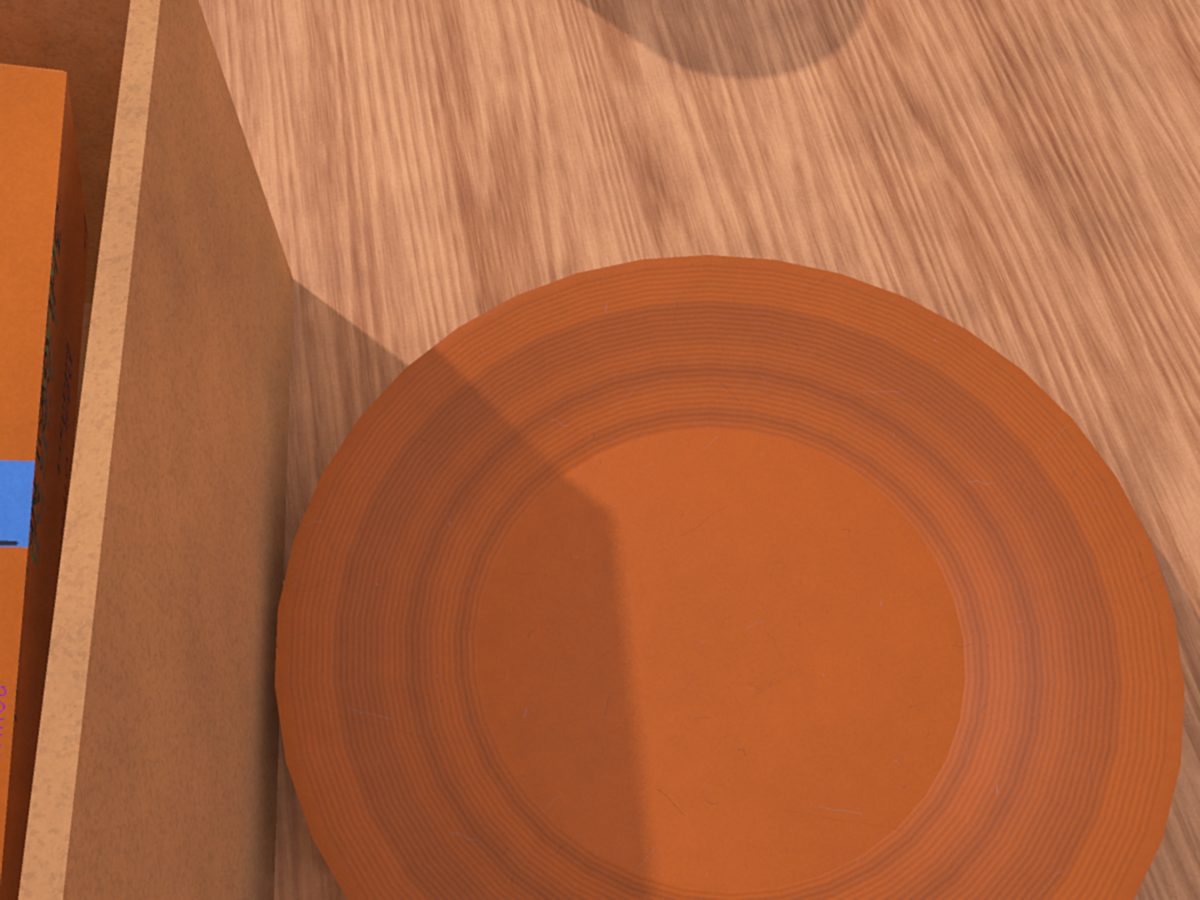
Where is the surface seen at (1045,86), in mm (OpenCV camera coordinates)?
(139, -113, 399)

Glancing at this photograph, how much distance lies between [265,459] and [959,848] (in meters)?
0.18

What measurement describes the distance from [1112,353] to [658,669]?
0.16 metres

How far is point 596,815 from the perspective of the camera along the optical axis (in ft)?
0.93

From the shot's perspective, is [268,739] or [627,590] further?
[627,590]

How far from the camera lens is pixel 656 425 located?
0.33m

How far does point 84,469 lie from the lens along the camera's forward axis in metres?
0.20

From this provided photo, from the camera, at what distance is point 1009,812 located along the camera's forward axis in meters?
0.28

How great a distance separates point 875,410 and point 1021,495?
1.65 inches

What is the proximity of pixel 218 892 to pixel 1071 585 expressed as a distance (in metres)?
0.20

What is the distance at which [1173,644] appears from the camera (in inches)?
11.28

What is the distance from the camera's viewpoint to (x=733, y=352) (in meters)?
0.34

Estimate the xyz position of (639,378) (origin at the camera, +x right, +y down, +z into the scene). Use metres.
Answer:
(0.010, -0.019, 0.334)

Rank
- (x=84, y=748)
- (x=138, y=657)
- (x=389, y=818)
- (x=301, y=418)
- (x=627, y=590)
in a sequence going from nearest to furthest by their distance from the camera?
(x=84, y=748) < (x=138, y=657) < (x=389, y=818) < (x=627, y=590) < (x=301, y=418)

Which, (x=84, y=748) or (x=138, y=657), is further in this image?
(x=138, y=657)

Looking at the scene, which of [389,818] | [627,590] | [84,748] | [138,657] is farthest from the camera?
[627,590]

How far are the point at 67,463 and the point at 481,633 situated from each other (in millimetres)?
101

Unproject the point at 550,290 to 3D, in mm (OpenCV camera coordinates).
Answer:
(-13, -42, 334)

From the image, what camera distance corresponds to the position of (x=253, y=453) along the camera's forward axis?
29.4 cm

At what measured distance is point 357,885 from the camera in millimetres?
261

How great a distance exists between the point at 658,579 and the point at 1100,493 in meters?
0.11

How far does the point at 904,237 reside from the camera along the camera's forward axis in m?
0.37
